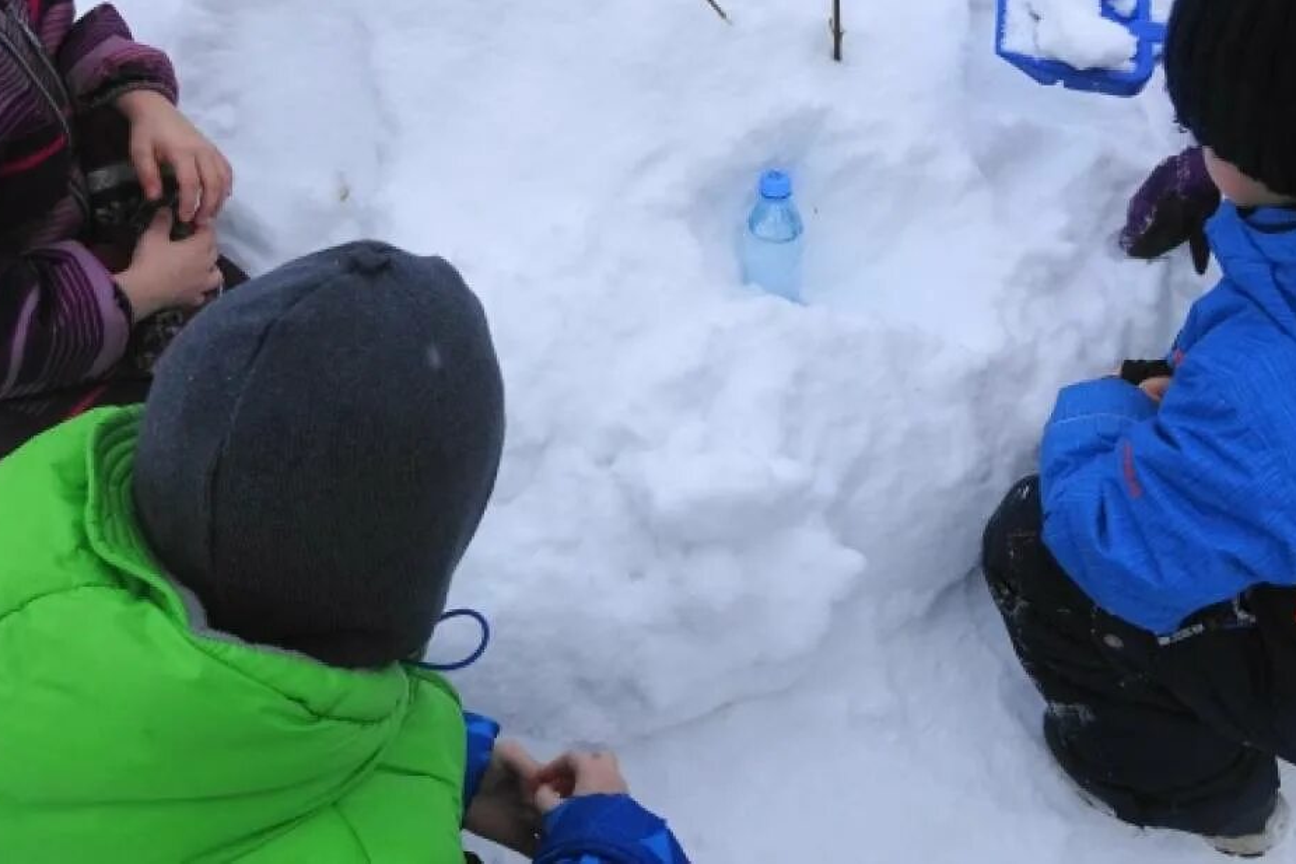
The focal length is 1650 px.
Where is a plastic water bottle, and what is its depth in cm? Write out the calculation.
Pixel: (773, 238)
Opposite edges: (773, 171), (776, 293)
Size in pixels = sqrt((776 - 773)^2 + (293 - 171)^2) = 122 px
True size ≈ 10.6 cm
Depth = focal length * true size / size in pixels = 1650 * 10.6 / 122 = 143.4 cm
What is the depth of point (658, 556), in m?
1.298
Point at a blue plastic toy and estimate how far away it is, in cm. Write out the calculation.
Pixel: (1110, 13)
Opposite edges: (997, 25), (1159, 46)
Size in pixels = sqrt((1159 - 997)^2 + (46 - 25)^2) = 163 px
True size ≈ 14.8 cm
Depth = focal length * true size / size in pixels = 1650 * 14.8 / 163 = 149.8 cm
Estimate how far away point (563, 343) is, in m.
1.339
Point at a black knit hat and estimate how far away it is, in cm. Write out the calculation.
Pixel: (325, 453)
Opposite edges: (263, 643), (389, 248)
Size in pixels = sqrt((389 - 263)^2 + (643 - 248)^2) = 415 px
True size ≈ 22.8 cm
Depth = focal length * true size / size in pixels = 1650 * 22.8 / 415 = 90.7 cm
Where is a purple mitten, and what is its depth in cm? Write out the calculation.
Pixel: (1173, 210)
Opposite edges: (1146, 255), (1202, 149)
Size in pixels = sqrt((1202 - 1146)^2 + (255 - 149)^2) = 120 px
True size ≈ 10.5 cm
Depth = focal length * true size / size in pixels = 1650 * 10.5 / 120 = 144.4 cm
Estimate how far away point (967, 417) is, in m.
1.376
